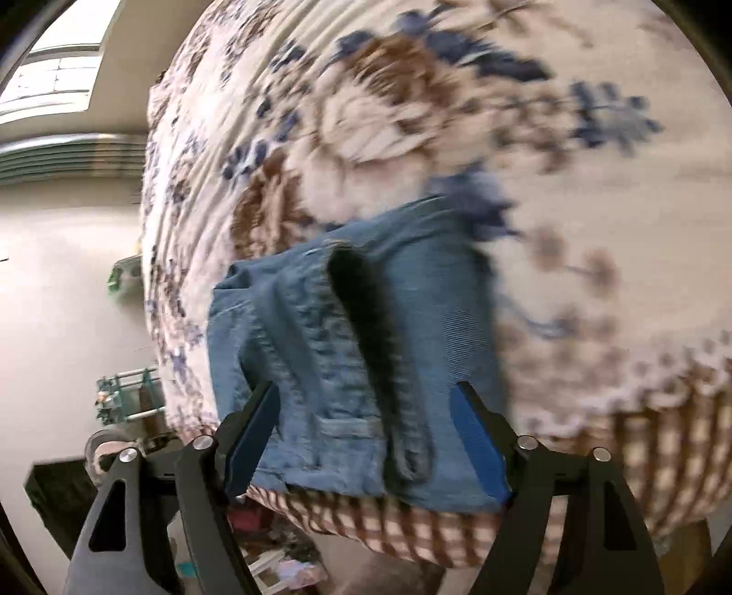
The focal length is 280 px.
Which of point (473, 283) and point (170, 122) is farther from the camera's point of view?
point (170, 122)

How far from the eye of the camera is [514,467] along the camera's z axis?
0.215 ft

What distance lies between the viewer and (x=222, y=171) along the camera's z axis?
13.80 inches

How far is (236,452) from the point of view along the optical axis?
0.071m

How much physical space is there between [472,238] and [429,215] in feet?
0.105

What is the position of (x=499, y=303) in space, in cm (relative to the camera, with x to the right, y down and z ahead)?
(8.5, -0.5, 16.0)

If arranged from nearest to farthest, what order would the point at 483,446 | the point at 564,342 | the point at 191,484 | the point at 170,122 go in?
the point at 191,484 → the point at 483,446 → the point at 564,342 → the point at 170,122

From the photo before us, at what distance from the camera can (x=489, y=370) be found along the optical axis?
0.521ft

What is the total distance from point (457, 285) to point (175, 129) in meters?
0.812

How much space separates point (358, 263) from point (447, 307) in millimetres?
63

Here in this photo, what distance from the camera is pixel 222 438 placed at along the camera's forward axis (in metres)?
0.075

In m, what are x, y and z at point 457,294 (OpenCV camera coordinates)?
(0.056, -0.011, 0.161)

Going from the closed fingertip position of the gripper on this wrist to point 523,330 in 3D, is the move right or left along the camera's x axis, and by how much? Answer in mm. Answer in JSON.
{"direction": "right", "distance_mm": 97}

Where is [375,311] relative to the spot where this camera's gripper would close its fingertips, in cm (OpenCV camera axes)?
(0.8, -3.6, 5.8)

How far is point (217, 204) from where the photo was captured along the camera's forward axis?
0.363m

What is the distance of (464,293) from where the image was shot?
0.527 feet

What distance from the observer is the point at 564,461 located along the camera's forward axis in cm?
6.0

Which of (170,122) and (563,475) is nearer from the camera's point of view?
(563,475)

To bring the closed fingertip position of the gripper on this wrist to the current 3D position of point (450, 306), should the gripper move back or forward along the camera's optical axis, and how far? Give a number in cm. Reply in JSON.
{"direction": "forward", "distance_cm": 3.3}

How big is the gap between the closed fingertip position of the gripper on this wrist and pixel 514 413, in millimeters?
108

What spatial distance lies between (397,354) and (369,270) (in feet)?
0.190

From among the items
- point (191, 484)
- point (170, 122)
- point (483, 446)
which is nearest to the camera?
point (191, 484)

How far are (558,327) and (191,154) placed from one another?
64.2 centimetres

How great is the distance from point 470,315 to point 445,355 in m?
0.029

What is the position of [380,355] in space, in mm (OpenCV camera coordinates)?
(12, 29, 186)

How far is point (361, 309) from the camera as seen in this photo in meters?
0.187

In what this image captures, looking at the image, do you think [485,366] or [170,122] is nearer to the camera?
[485,366]
